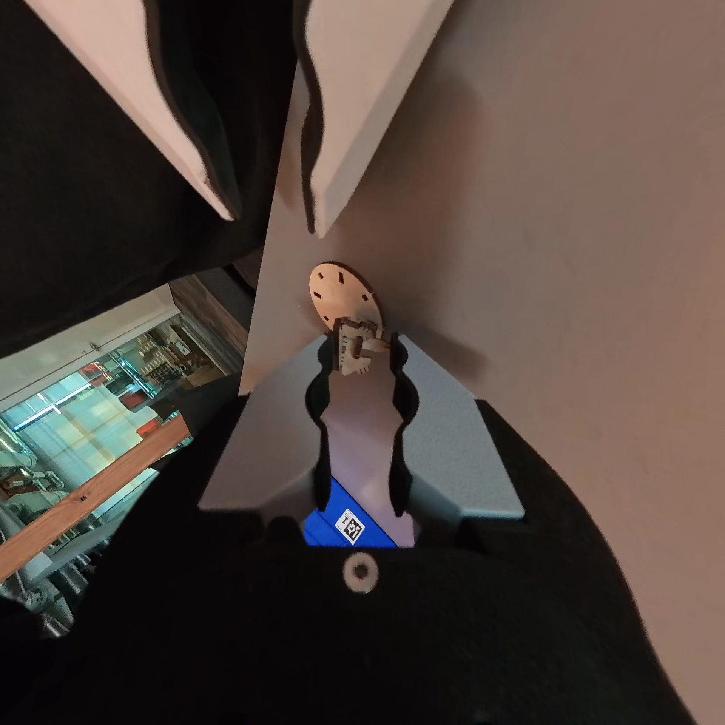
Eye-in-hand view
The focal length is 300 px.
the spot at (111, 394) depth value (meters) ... 4.56
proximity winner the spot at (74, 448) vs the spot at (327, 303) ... spot at (327, 303)
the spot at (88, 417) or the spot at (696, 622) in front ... spot at (696, 622)
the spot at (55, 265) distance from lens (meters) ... 0.14
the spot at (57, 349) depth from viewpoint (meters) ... 3.10
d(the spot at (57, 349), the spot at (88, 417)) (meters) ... 1.88
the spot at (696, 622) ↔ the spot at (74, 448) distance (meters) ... 6.12
